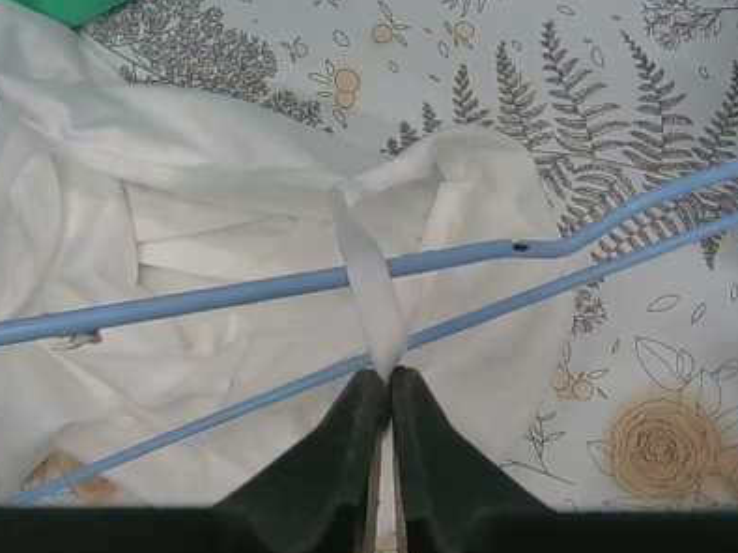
What is the depth value of the point at x=247, y=406? Measure in mm.
=> ~303 mm.
Is the gap between the camera and the point at x=570, y=42 smaller than 400 mm?
=> Yes.
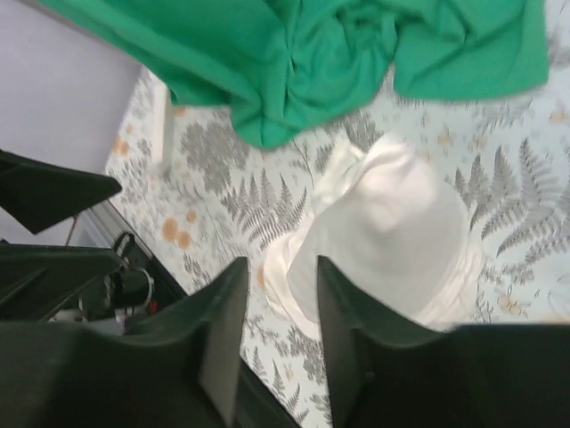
What is the depth value of the point at x=306, y=67? Measure in mm.
=> ~395 mm.
Is the gap between the camera and the point at x=501, y=69 smaller than 700 mm?
=> Yes.
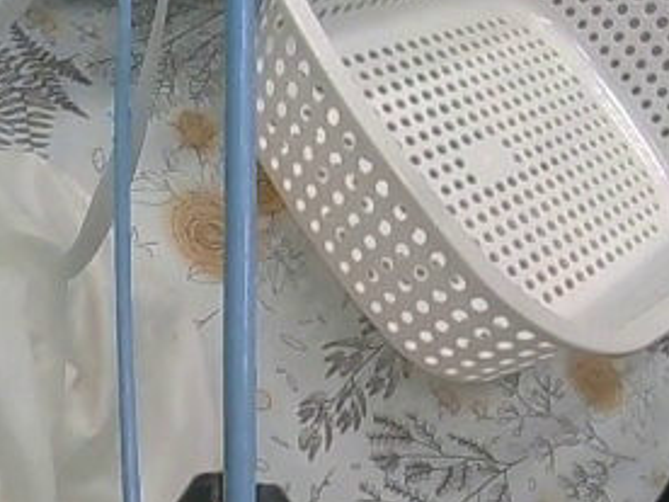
What is the depth value of the point at x=209, y=151? Measure in mm.
=> ~434 mm.
Is the gap between the camera and the point at x=435, y=466 smaller than 200 mm?
=> No.
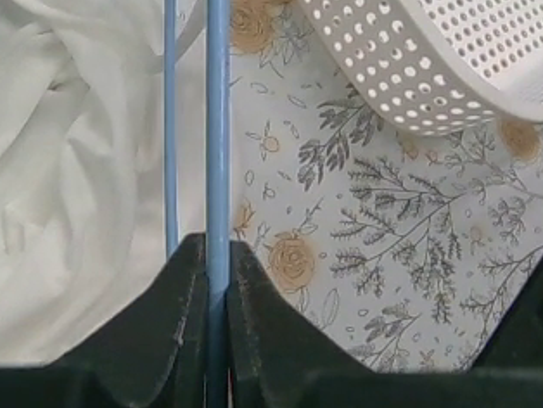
What is the depth value of the point at x=422, y=296? Measure in mm.
=> ~390 mm.
Is the gap between the camera and the point at x=217, y=12 smaller than 54 mm?
=> No.
